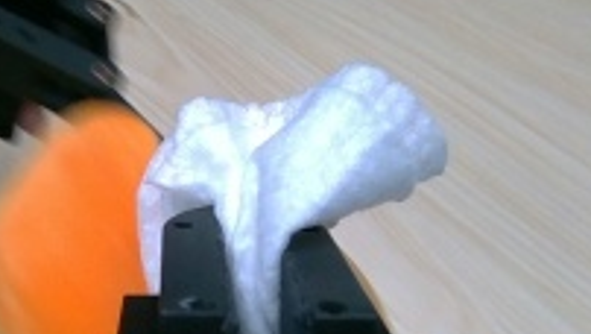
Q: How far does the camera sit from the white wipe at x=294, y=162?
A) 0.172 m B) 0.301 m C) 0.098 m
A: C
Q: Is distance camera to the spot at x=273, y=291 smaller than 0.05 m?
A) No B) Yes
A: A
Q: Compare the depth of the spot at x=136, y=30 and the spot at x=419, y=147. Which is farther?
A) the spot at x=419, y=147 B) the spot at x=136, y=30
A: B
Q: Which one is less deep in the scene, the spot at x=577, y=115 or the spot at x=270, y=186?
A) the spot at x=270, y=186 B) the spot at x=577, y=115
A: A
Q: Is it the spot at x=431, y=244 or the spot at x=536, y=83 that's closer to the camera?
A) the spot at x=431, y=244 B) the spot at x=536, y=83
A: A
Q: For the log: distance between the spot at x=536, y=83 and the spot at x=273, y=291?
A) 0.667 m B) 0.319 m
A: B
